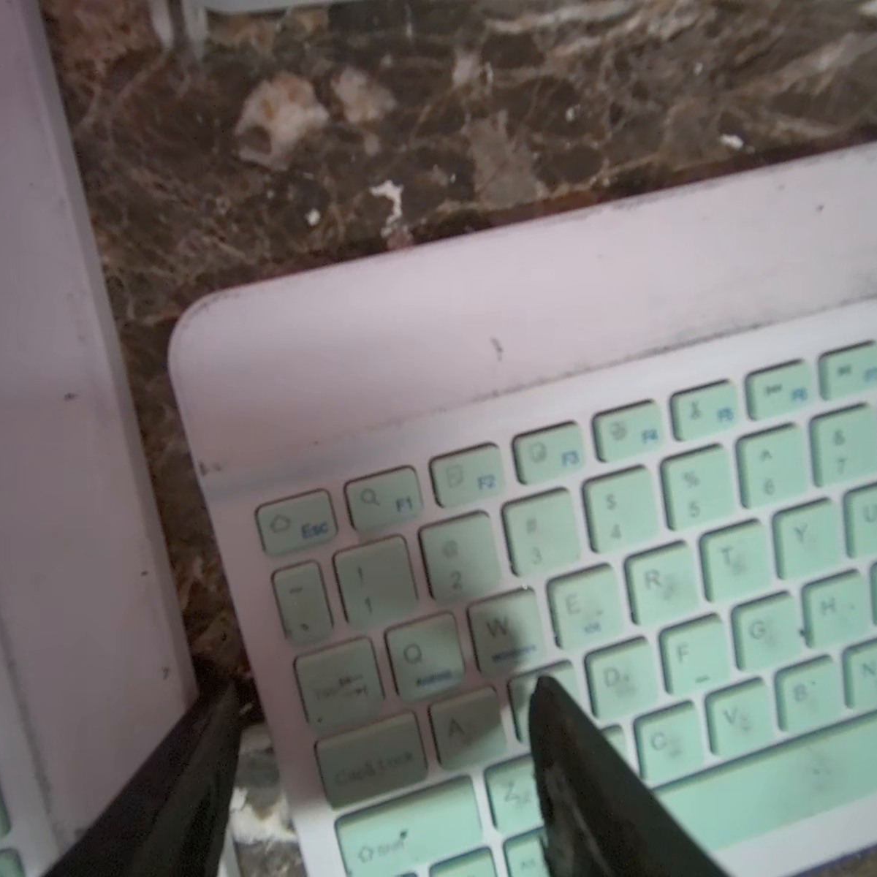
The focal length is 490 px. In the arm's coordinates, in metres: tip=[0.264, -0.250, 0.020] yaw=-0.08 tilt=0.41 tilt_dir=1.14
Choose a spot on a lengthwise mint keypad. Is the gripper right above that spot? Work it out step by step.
Lengthwise mint keypad: pixel (788, 549)
Spot straight below the gripper: (378, 696)
Offset right in the picture ≈ 0.086 m
Offset up in the picture ≈ 0.025 m
Picture right, in the arm's axes = (cos(yaw), sin(yaw)) = (cos(-0.08), sin(-0.08)) = (0.997, -0.080)
Picture up, in the arm's axes = (-sin(yaw), cos(yaw)) = (0.080, 0.997)
Move = offset right × picture right + offset up × picture up = 0.086 × (0.997, -0.080) + 0.025 × (0.080, 0.997) = (0.088, 0.018) m
Target = tip + move = (0.264, -0.250) + (0.088, 0.018) = (0.352, -0.232) m
Distance to move = √(0.088² + 0.018²) = 0.090 m
Lined up (within 0.02 m)? 0.090 ≥ 0.02, so no
